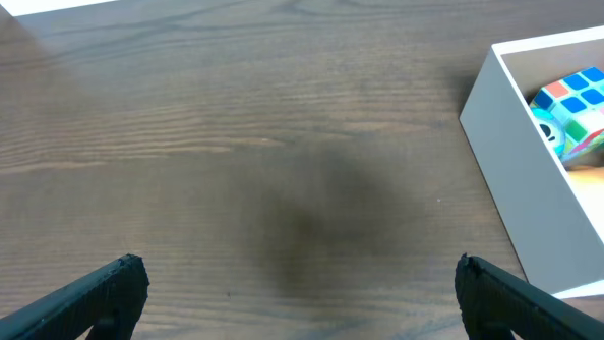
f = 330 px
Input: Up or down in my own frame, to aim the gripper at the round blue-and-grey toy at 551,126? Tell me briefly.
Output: Go down.
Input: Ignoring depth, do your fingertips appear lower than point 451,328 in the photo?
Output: No.
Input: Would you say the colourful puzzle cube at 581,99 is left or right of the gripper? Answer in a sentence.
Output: With the gripper as reference, the colourful puzzle cube at 581,99 sits to the right.
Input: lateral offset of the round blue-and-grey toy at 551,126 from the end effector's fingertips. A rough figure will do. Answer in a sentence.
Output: The arm's lateral step to align the jaws with the round blue-and-grey toy at 551,126 is 211mm right.
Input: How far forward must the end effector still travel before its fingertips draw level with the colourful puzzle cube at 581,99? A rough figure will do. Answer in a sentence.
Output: The forward offset of the colourful puzzle cube at 581,99 from the gripper's fingertips along the tool axis is 204mm.
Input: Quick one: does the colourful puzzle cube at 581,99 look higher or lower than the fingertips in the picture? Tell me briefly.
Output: In the picture, the colourful puzzle cube at 581,99 appears higher than the fingertips.
